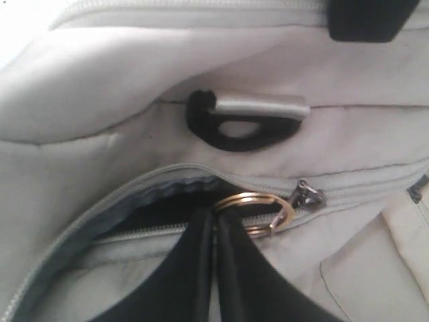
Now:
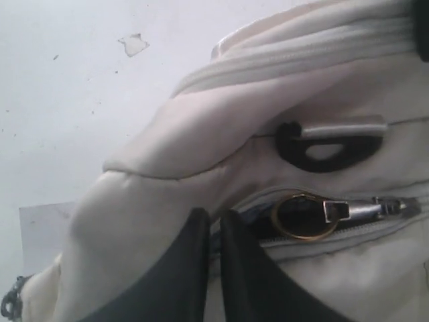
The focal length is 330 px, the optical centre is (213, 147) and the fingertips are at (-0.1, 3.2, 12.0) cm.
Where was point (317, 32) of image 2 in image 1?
out of view
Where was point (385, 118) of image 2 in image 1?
[307, 100]
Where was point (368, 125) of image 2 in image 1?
[289, 106]
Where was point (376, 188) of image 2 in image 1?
[284, 175]
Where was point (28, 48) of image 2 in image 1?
out of view
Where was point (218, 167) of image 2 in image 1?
[104, 134]
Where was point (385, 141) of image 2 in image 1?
[303, 125]
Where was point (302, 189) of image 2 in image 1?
[210, 170]
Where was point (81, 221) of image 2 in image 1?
out of view
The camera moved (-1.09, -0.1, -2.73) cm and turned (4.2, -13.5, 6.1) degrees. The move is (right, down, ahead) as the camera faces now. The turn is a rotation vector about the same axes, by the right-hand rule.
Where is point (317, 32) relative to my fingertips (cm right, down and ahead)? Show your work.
In image 1: out of view, so can't triangulate
Estimated depth ≈ 12.5 cm
Right of the camera = (x − centre x) × depth / focal length = (317 − 213) × 12.5 / 330 = 3.9 cm
Down from the camera = (y − centre y) × depth / focal length = (32 − 147) × 12.5 / 330 = -4.4 cm
From the fingertips = (right, down, depth) − fingertips = (3.9, -4.4, 12.5) − (-0.1, 3.2, 12.0) = (4.0, -7.6, 0.5) cm
Between the fingers? no
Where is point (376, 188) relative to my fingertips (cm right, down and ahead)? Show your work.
In image 1: (284, 175)
Lens distortion: small
Corrected for the turn = (284, 175) rotated by (-4.2, 13.5, -6.1) degrees = (377, 190)
Parallax in y = 190 − 188 = 2 px, too small to triangulate
Estimated depth ≈ 14.2 cm
Right of the camera = (x − centre x) × depth / focal length = (376 − 213) × 14.2 / 330 = 7.0 cm
Down from the camera = (y − centre y) × depth / focal length = (188 − 147) × 14.2 / 330 = 1.8 cm
From the fingertips = (right, down, depth) − fingertips = (7.0, 1.8, 14.2) − (-0.1, 3.2, 12.0) = (7.1, -1.4, 2.2) cm
Between the fingers? no
